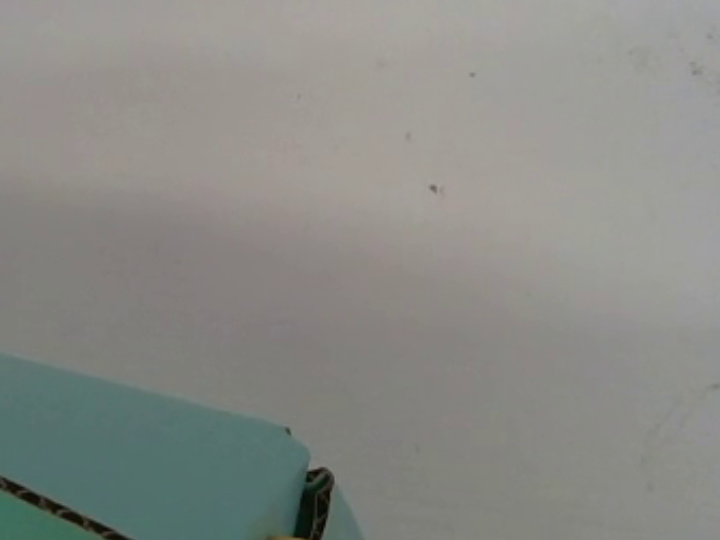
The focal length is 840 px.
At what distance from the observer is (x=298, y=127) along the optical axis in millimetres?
261

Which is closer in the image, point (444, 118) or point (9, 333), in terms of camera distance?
point (9, 333)

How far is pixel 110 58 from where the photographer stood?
282mm

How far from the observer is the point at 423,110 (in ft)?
0.855

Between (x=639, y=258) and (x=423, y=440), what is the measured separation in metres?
0.075

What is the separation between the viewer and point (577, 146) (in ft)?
0.819

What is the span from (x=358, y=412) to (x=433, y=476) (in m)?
0.024

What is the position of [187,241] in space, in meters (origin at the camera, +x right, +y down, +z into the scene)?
(-0.051, -0.009, 0.243)

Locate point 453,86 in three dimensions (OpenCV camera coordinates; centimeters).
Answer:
(2.8, -5.6, 26.4)

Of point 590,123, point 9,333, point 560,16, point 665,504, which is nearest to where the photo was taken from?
point 665,504

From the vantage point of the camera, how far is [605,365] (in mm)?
217

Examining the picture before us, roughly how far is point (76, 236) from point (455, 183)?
114 mm

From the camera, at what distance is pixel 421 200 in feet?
0.803

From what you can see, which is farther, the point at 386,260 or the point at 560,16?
the point at 560,16

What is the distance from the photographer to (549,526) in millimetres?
199

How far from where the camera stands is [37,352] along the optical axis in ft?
0.748

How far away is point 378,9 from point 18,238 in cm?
14.0

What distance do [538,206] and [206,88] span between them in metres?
0.112

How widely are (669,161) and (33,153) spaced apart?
193mm

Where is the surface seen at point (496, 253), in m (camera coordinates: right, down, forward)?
(0.036, -0.004, 0.235)

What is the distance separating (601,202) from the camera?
0.240 meters

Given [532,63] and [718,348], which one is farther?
[532,63]

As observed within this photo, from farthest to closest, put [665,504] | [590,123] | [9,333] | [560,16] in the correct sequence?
[560,16] → [590,123] → [9,333] → [665,504]
